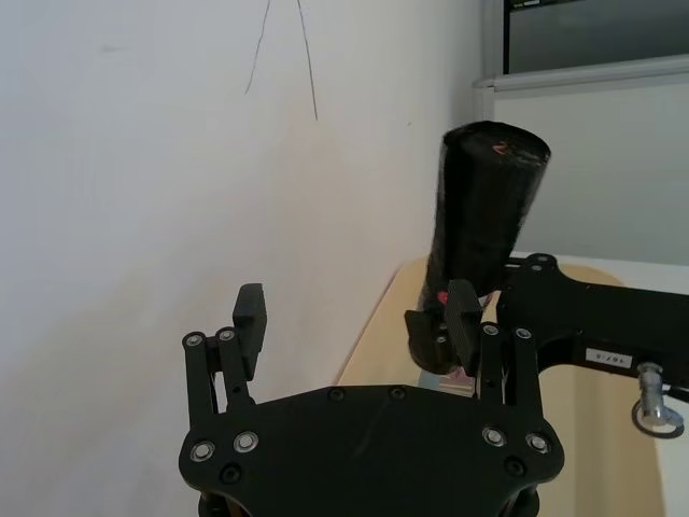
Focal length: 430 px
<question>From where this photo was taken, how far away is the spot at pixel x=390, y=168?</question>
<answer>54.7 centimetres</answer>
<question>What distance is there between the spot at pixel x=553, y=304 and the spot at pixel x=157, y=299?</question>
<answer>21.2 centimetres</answer>
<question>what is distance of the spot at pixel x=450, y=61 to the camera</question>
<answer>76.1 centimetres</answer>
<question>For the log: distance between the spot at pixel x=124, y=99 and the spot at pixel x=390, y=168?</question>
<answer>38.3 centimetres</answer>
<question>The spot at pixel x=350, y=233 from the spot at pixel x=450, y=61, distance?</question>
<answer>48.1 centimetres</answer>
